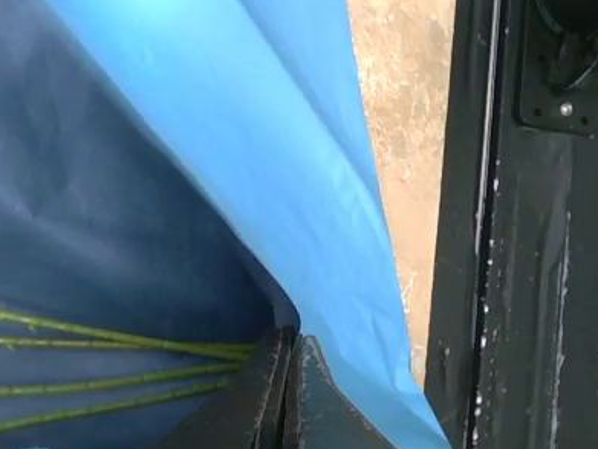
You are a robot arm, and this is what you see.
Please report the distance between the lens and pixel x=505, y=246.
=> Approx. 43 cm
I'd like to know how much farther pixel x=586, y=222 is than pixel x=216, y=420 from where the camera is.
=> Approx. 35 cm
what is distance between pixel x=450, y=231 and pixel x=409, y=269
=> Approx. 4 cm
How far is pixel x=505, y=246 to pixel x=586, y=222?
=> Approx. 7 cm
